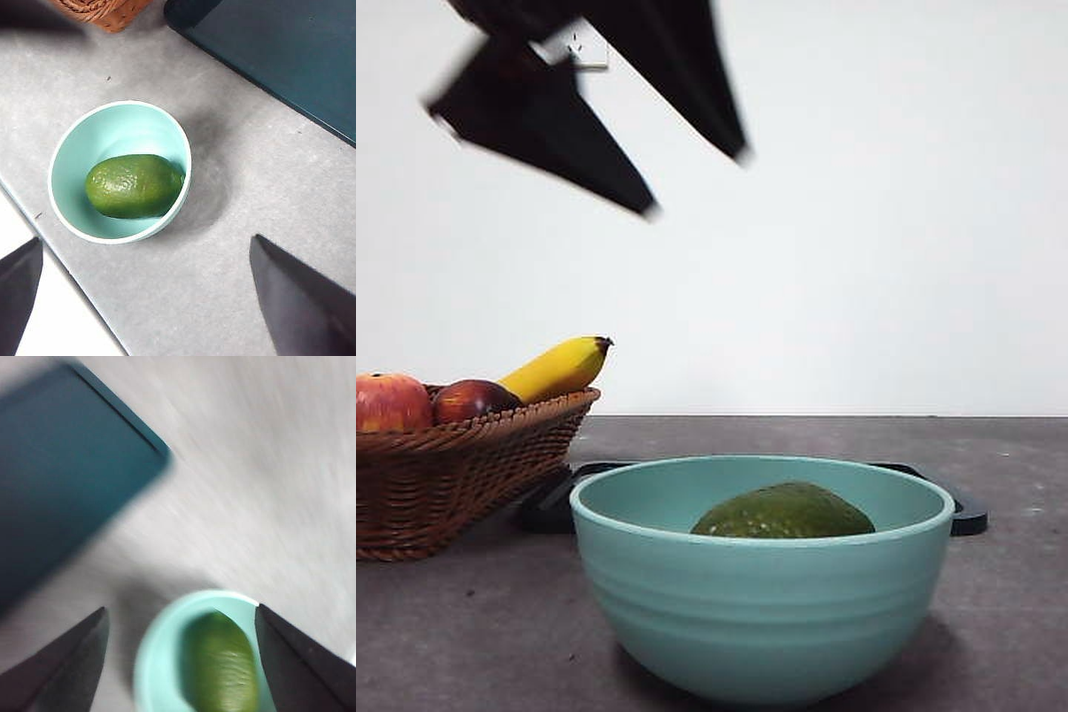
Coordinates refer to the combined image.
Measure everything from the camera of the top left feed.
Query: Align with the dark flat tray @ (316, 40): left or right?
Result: right
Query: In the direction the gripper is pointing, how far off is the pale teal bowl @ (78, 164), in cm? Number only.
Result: 22.0
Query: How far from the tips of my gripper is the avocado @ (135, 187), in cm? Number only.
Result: 18.5
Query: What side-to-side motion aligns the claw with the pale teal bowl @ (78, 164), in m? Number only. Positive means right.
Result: -0.060
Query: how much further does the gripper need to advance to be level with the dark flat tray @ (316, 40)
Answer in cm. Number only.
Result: 27.6
